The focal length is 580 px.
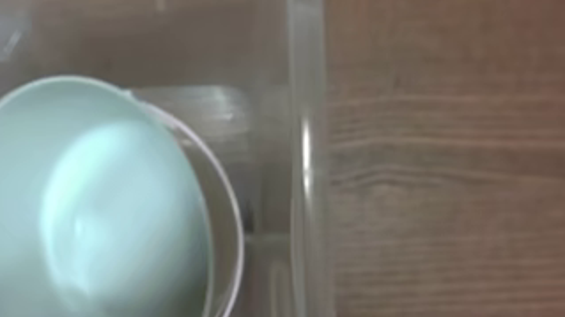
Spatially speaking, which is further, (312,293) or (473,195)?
(473,195)

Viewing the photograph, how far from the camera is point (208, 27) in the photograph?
0.211m

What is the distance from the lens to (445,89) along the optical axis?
28.7 centimetres

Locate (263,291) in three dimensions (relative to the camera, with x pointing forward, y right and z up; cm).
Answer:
(27.0, -1.0, -6.2)

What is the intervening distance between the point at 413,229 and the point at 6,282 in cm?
18.4

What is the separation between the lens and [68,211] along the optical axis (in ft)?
0.801

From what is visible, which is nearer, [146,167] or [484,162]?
[146,167]

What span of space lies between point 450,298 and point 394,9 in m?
0.139

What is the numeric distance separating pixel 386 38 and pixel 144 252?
0.154m

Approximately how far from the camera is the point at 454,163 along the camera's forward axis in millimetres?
283

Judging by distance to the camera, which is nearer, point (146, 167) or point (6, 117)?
point (6, 117)

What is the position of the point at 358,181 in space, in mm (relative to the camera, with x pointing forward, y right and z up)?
(279, 35, -11)

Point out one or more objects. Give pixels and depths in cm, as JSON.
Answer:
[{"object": "bowls", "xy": [87, 238], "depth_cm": 24.4}]

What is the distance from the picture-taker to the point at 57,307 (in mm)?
234

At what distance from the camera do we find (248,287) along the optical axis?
0.270 meters

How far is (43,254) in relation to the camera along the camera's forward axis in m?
0.241

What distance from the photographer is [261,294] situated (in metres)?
0.270

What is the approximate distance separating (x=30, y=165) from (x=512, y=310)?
0.225m
